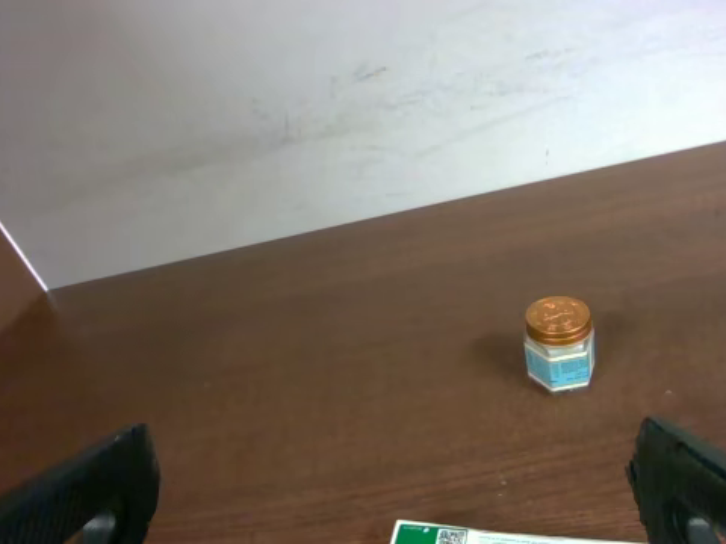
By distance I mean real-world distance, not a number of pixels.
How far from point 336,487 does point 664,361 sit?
0.226 meters

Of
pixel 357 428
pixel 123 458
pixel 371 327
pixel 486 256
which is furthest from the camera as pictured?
pixel 486 256

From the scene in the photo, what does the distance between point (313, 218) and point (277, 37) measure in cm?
21.5

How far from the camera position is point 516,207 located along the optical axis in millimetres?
554

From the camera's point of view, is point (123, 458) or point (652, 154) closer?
point (123, 458)

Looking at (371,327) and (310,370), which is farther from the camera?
(371,327)

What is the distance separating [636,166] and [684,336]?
0.316 meters

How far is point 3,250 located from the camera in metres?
0.673

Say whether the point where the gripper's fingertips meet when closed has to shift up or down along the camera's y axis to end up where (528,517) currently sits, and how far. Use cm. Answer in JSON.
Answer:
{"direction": "down", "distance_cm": 9.4}

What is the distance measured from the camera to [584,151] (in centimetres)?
58.0

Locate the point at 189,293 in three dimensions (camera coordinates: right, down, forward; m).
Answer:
(-0.200, 0.026, 0.586)

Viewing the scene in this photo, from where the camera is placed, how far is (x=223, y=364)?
0.443 metres

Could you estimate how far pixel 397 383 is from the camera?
14.25 inches

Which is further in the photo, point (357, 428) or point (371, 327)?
point (371, 327)

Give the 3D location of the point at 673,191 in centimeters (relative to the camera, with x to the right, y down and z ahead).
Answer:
(32.7, -8.5, 49.2)

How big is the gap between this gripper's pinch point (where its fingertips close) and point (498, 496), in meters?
0.202

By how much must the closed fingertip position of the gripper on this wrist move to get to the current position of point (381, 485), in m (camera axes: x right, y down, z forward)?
(0.005, 0.093, 0.195)

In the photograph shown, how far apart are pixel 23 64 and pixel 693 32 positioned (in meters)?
0.740

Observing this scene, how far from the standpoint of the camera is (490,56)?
1.749 feet

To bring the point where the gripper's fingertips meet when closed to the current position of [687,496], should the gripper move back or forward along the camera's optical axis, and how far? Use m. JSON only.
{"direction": "back", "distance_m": 0.021}

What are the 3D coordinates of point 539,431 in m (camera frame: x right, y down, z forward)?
(0.107, 0.097, 0.290)

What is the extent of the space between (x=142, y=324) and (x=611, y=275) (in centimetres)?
47.8

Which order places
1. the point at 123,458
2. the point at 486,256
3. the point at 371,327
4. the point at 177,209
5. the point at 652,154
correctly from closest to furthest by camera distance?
the point at 123,458 < the point at 371,327 < the point at 486,256 < the point at 652,154 < the point at 177,209

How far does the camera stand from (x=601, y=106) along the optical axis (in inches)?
21.73

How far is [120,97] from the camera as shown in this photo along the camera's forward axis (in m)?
0.582

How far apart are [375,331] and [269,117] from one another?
0.306 metres

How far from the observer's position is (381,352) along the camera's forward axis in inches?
15.62
